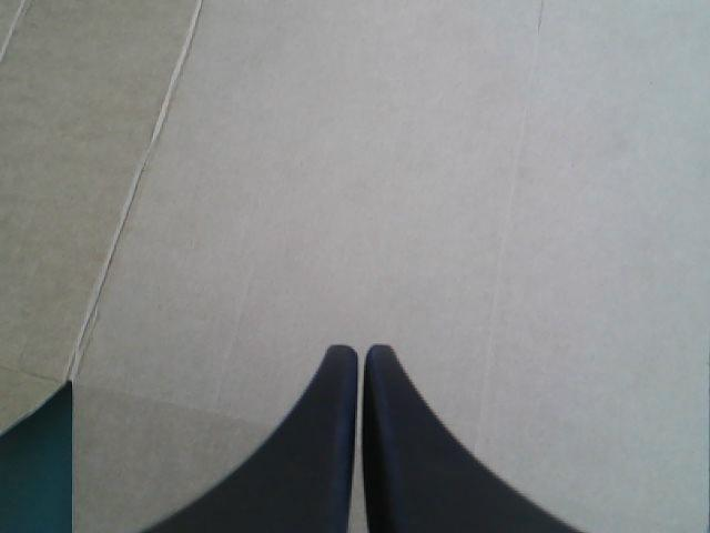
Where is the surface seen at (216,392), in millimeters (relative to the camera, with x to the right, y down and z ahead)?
(-62, 69, 250)

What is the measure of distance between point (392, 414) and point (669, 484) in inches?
8.37

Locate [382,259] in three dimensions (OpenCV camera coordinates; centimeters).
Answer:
(1.4, 0.9, 26.6)

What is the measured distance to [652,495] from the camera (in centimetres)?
23.7

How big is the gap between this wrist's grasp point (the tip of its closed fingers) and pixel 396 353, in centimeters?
13.5

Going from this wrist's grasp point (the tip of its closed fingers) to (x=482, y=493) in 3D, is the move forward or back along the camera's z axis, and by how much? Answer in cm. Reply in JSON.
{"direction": "back", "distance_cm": 5.4}

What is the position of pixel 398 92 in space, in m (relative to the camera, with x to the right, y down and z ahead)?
(0.024, -0.078, 0.290)

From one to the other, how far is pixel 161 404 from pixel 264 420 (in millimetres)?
47

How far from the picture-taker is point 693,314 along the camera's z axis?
0.258 meters

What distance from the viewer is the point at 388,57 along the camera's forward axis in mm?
295

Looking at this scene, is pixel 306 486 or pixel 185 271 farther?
pixel 185 271

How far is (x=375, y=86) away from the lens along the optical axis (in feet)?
0.955

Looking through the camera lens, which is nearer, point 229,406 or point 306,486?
point 306,486

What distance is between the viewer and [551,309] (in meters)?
0.259

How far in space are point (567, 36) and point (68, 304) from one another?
28.9cm

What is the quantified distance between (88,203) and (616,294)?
261mm

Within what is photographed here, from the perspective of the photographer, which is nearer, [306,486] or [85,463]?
[306,486]

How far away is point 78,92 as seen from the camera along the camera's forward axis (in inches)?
11.46

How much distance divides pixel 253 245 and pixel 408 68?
12.6cm

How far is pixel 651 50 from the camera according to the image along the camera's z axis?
0.295 metres

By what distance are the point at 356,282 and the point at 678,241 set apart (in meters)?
0.157

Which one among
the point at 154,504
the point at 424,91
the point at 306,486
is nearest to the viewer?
the point at 306,486

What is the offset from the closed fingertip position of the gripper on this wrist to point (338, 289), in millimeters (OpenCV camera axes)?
(-8, -9, 140)

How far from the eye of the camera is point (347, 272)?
264mm

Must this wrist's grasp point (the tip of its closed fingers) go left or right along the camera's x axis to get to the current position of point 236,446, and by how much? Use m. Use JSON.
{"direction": "left", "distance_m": 0.053}

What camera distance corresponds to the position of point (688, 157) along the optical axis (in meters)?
0.279

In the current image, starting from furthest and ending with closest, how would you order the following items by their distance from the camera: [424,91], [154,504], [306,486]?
[424,91] → [154,504] → [306,486]
